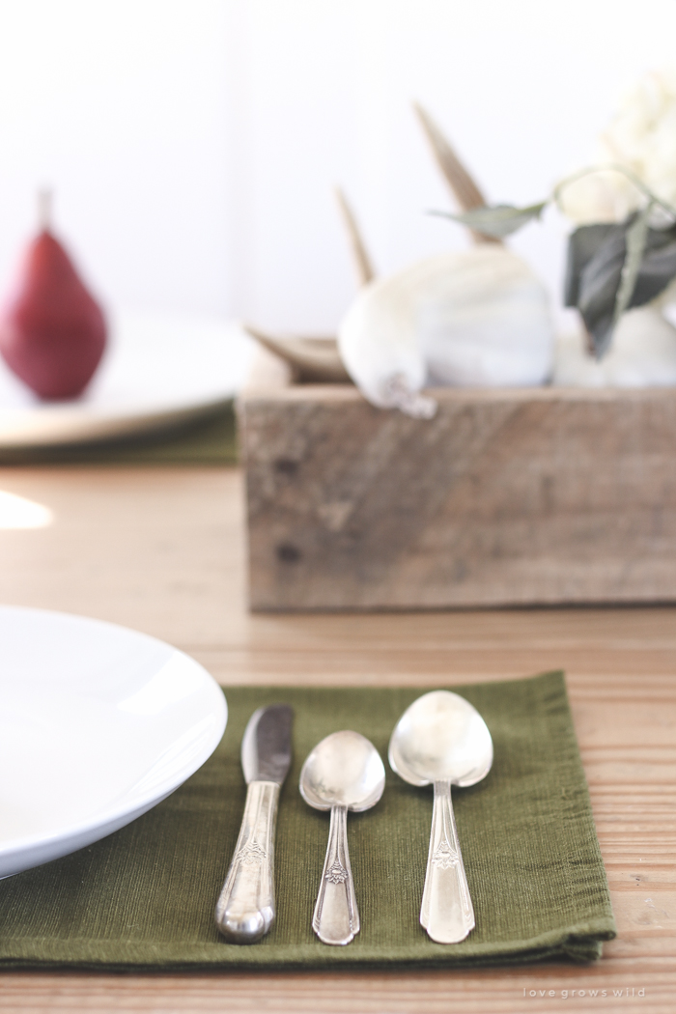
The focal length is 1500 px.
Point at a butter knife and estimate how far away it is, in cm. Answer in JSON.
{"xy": [257, 828], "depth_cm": 66.0}
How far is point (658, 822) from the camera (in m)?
0.687
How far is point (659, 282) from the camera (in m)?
0.878
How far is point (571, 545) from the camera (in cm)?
91.8
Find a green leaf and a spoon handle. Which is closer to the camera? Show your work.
Green leaf: pixel (633, 261), depth ≈ 86.1 cm
Spoon handle: pixel (445, 877), depth ≈ 63.2 cm
Depths: 63.2 < 86.1
Answer: spoon handle
